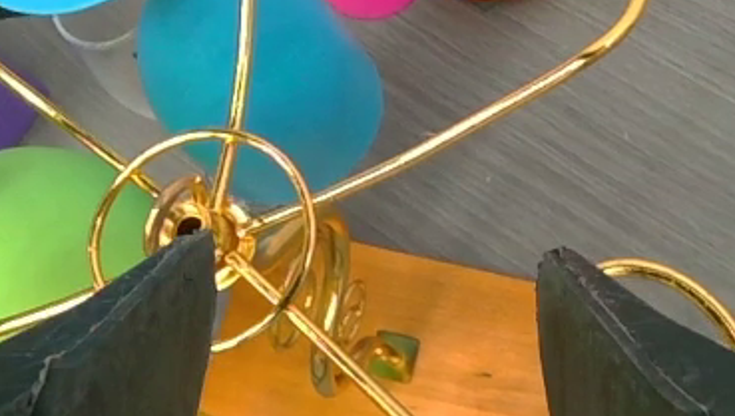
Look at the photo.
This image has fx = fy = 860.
Depth of the surface at <10, 273> minus depth of the surface at <192, 295>? Give it in metres. Leave out the unit. 0.144
How much distance separates the camera from the surface at <552, 361>? Give it in metres. Leave out the unit. 0.133
Which one is farther, camera-wise: the surface at <24, 24> or the surface at <196, 6>? surface at <24, 24>
Depth estimate for the surface at <373, 213>, please. Give it in metres. Leave out the unit. 0.544
